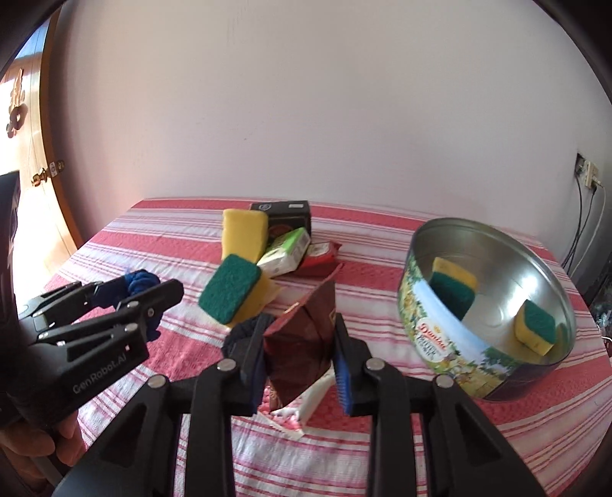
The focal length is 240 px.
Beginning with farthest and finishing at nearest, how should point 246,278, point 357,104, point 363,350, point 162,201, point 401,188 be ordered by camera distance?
point 162,201
point 401,188
point 357,104
point 246,278
point 363,350

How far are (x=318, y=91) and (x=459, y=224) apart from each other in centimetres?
34.5

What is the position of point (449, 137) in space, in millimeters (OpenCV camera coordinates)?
(304, -248, 356)

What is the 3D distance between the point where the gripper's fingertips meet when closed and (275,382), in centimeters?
4.2

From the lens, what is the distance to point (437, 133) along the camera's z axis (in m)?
0.359

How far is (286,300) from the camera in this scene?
262mm

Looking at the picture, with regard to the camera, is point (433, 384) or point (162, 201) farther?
point (162, 201)

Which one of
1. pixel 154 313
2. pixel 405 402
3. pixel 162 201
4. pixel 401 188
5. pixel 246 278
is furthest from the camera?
pixel 162 201

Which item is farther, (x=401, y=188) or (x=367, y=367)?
(x=401, y=188)

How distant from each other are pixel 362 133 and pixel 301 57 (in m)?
0.197

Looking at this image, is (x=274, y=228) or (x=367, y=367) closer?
(x=367, y=367)

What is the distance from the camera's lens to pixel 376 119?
1.232 ft

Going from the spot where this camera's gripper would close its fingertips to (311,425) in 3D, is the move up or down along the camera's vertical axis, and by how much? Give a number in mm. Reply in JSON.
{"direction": "down", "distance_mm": 93}

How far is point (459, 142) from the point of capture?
0.355m

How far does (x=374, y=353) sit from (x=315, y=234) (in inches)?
8.76

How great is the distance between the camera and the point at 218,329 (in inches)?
8.99

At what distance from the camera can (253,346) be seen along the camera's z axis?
8.7 cm

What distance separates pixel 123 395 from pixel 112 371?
0.162 metres

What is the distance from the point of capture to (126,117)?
1.432 feet

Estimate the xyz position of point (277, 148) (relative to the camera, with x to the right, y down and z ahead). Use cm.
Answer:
(-4.6, -23.1, 44.7)

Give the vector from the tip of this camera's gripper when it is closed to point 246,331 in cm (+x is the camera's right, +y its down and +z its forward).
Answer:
(-4.3, 2.1, 5.0)

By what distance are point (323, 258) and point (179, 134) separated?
0.472 metres

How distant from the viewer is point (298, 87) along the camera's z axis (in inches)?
14.33

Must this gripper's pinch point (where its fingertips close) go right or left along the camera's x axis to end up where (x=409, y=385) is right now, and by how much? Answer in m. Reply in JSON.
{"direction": "right", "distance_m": 0.036}

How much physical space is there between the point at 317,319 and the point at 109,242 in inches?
20.47

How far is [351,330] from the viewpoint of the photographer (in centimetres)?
22.7

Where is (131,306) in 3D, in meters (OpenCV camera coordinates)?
(-0.090, 0.025, 0.100)
